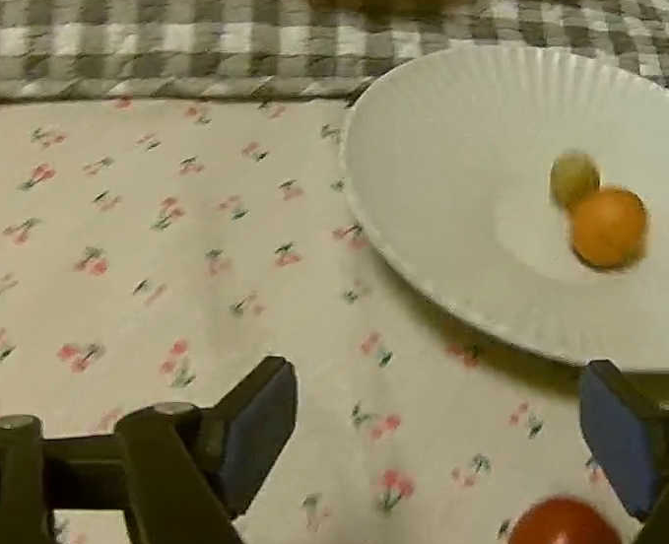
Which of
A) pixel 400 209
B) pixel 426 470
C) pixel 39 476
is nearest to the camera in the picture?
pixel 39 476

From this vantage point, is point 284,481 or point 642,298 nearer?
point 284,481

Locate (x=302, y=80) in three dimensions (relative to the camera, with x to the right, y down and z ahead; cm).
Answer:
(-1.8, -10.0, 37.6)

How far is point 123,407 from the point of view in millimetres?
259

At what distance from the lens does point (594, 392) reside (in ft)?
0.421

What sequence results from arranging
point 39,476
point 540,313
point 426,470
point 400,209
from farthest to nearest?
point 400,209 > point 540,313 > point 426,470 > point 39,476

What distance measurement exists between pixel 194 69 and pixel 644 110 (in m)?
0.242

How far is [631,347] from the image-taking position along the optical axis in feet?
0.841

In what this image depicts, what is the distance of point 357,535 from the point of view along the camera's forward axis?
0.234 meters

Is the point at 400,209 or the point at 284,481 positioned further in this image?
the point at 400,209

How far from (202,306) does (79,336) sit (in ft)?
0.169

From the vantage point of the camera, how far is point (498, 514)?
24.5 cm

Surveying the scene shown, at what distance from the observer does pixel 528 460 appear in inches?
10.19

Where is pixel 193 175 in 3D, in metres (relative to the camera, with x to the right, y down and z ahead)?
(-0.066, -0.044, 0.338)

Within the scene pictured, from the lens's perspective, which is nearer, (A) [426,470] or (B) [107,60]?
(A) [426,470]

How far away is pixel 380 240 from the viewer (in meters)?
0.272

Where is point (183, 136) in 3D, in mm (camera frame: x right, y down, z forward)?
(-77, -67, 362)

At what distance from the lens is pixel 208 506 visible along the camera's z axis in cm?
8.0

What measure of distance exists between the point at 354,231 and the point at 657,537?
0.866 feet

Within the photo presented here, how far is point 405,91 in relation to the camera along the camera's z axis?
34.9 centimetres

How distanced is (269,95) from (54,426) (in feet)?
0.674

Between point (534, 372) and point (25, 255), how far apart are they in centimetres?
22.0

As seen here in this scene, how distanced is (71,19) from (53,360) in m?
0.191
